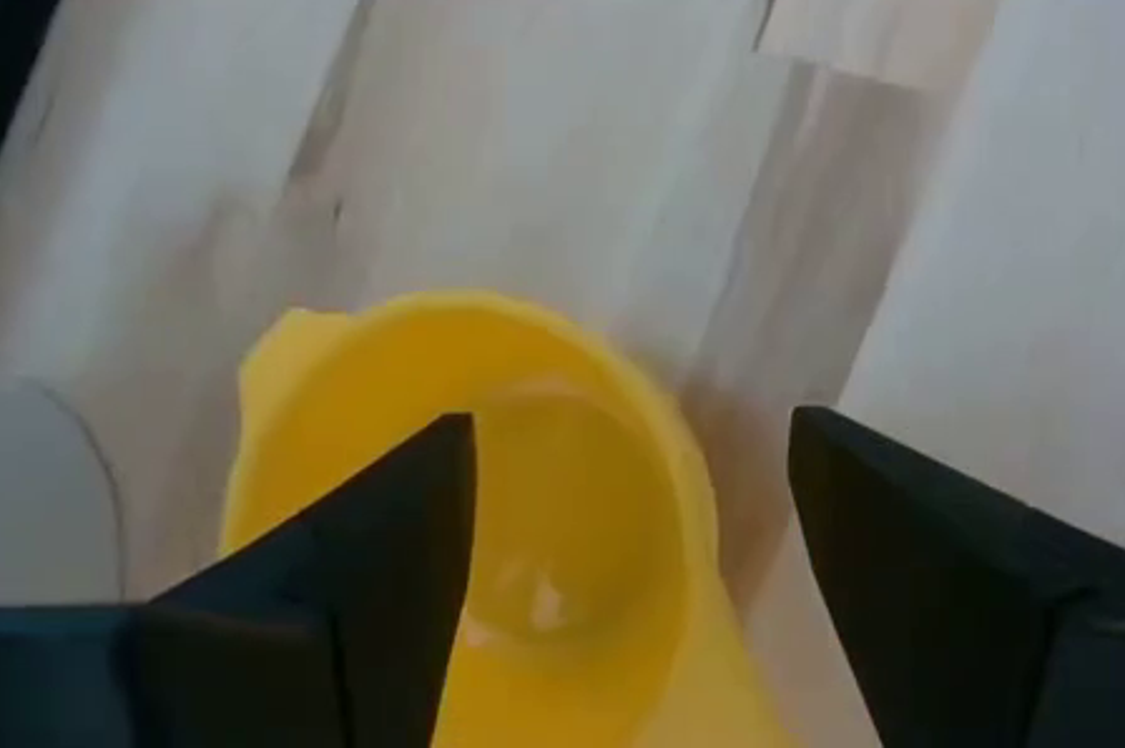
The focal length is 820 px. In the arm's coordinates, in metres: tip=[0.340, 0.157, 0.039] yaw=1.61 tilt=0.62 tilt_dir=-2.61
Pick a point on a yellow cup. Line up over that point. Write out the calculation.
Yellow cup: at (601, 658)
Where the gripper would land: (688, 450)
Offset right in the image ≈ -0.017 m
Offset up in the image ≈ -0.037 m
Image right, in the arm's axes = (cos(yaw), sin(yaw)) = (cos(1.61), sin(1.61)) = (-0.039, 0.999)
Image up, in the arm's axes = (-sin(yaw), cos(yaw)) = (-0.999, -0.039)
Move = offset right × image right + offset up × image up = -0.017 × (-0.039, 0.999) + (-0.037) × (-0.999, -0.039) = (0.038, -0.016) m
New position = tip + move = (0.340, 0.157) + (0.038, -0.016) = (0.378, 0.141) m
Length of the move = √(0.038² + (-0.016)²) = 0.041 m
Already lined up (within 0.02 m)? 0.041 ≥ 0.02, so no
